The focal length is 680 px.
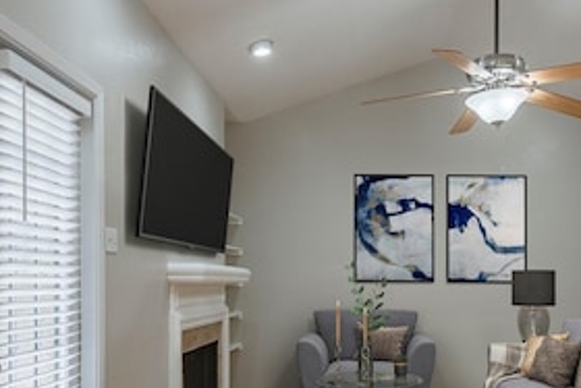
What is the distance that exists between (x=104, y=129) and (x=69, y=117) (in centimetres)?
25

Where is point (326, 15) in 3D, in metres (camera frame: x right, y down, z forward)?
(0.25, -1.11, 4.53)

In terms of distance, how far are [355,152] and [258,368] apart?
7.06 feet

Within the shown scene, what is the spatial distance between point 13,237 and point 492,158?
4.73m

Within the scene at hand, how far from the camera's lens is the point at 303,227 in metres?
6.28

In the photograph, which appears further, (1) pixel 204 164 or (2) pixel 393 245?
(2) pixel 393 245

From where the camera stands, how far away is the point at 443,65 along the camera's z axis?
6.34m

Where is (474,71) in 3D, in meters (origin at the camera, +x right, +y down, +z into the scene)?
(0.84, -0.55, 3.15)

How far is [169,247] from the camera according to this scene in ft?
13.2

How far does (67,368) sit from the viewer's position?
2790mm

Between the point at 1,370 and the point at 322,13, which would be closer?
the point at 1,370

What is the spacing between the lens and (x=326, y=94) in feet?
20.9

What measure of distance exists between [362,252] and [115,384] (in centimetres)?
342

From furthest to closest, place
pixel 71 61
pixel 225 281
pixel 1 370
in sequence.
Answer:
pixel 225 281
pixel 71 61
pixel 1 370

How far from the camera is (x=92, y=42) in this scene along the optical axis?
3090 mm

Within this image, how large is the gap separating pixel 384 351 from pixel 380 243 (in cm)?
109

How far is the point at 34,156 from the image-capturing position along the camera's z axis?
2.63 meters

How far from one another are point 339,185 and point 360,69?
104 cm

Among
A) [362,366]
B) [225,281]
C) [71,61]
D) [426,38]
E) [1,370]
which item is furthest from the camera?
[426,38]

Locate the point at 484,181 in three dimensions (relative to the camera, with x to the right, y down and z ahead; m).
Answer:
(1.78, -0.11, 6.17)

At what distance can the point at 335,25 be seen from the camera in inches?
187

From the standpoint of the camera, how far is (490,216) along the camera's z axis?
241 inches

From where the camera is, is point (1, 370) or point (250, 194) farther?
point (250, 194)
